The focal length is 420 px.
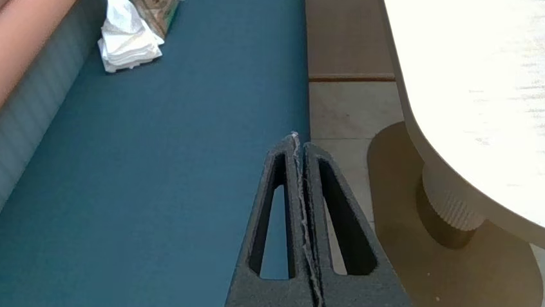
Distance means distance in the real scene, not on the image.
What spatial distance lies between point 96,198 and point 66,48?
1.417 feet

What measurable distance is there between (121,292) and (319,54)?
1.308 meters

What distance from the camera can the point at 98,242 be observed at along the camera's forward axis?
65.1cm

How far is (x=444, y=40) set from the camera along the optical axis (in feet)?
1.496

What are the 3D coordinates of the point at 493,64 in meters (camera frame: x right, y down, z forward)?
(0.218, -0.088, 0.424)

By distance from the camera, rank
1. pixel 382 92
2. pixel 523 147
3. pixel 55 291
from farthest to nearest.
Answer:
pixel 382 92, pixel 55 291, pixel 523 147

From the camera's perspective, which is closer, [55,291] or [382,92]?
[55,291]

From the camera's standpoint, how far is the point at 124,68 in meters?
1.001

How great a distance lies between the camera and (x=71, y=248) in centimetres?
64.5

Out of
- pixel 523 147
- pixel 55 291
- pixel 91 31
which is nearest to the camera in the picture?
pixel 523 147

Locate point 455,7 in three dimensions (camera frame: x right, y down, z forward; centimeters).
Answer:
(21.5, -17.1, 50.4)

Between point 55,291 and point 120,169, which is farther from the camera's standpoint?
point 120,169

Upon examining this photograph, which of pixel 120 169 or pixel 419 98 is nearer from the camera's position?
pixel 419 98

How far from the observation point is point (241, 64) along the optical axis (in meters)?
0.986

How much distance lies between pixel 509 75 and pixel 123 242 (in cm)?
56.3

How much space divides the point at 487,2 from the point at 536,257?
0.904 m

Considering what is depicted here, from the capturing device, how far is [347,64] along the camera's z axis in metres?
1.704

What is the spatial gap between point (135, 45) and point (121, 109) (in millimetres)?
197

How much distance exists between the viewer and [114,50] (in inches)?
38.73

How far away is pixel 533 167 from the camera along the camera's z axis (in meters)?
0.329

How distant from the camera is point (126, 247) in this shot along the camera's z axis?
0.643m

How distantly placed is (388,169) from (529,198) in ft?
3.474

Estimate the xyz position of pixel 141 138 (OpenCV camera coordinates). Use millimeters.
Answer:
(-259, -30, 821)
